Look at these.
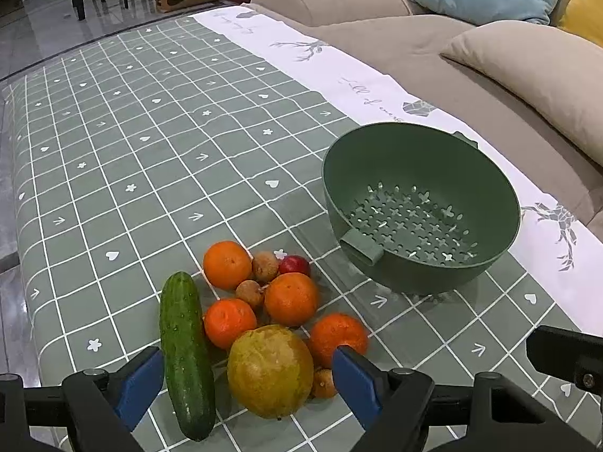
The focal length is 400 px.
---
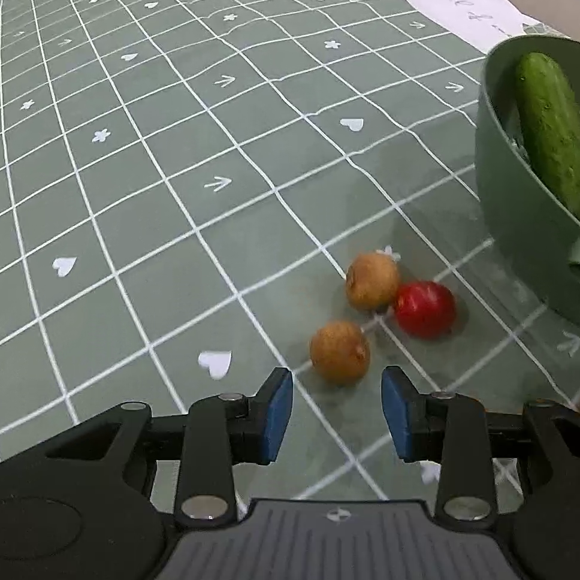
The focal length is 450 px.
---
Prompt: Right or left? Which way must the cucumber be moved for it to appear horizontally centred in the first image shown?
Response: right

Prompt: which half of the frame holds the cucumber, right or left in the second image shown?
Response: right

